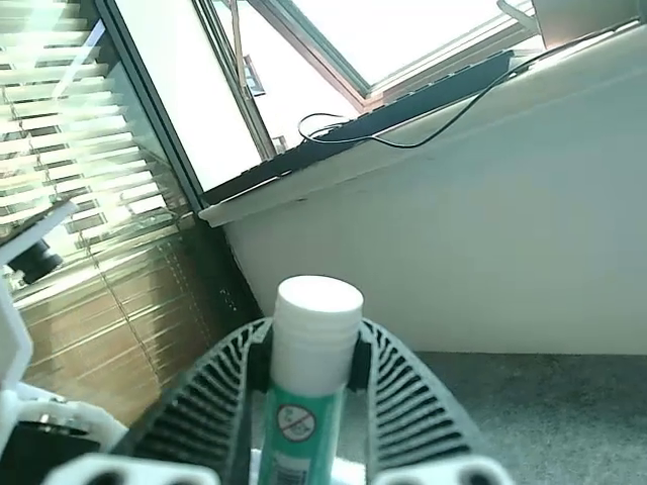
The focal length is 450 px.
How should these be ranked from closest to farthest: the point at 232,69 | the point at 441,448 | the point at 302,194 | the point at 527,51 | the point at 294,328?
the point at 441,448
the point at 294,328
the point at 527,51
the point at 302,194
the point at 232,69

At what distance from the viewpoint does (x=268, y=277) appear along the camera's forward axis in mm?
711

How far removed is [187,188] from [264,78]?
28.2 centimetres

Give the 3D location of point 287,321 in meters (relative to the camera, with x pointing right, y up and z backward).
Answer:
(-0.012, -0.019, -0.111)

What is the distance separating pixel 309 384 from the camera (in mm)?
113

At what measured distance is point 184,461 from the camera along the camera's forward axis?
0.08 meters

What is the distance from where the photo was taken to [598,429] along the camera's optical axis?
13.56 inches

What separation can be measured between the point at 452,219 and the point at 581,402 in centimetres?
19.6

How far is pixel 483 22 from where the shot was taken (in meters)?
0.80

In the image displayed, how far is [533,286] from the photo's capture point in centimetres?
43.8

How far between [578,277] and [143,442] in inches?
16.24

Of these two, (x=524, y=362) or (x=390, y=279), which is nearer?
(x=524, y=362)

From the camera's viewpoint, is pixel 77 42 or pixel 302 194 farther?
pixel 77 42

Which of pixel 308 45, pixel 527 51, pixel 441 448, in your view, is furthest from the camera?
pixel 308 45

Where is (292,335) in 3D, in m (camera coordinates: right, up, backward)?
(-0.010, -0.023, -0.111)

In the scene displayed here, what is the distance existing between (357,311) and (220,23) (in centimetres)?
81.8

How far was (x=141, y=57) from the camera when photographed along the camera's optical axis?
2.242ft

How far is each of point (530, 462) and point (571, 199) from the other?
0.21m

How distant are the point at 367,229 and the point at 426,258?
0.256ft

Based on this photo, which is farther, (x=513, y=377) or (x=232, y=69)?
(x=232, y=69)

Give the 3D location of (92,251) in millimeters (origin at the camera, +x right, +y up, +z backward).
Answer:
(-340, -11, -642)

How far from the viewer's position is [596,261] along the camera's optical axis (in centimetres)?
39.1

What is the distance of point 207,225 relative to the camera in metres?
0.72
